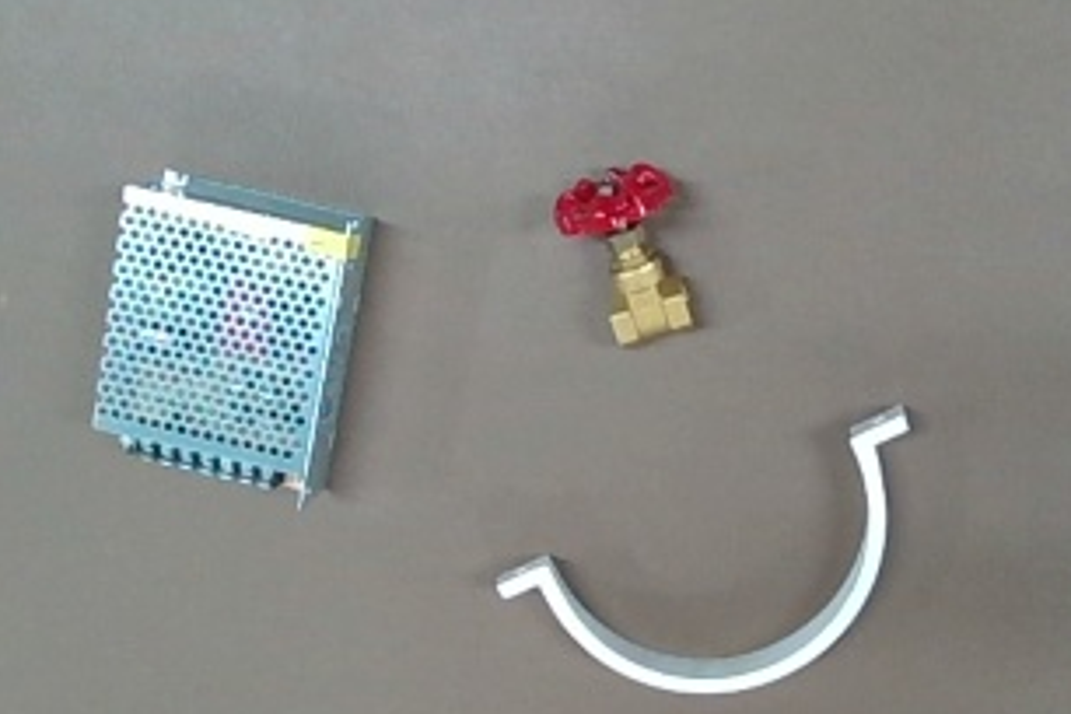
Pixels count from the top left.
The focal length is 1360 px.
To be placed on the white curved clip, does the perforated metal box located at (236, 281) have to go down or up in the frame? Down
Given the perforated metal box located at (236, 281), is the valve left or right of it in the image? Right
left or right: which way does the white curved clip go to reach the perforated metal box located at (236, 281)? Left
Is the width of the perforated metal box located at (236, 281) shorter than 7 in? Yes
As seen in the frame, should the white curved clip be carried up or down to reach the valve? Up
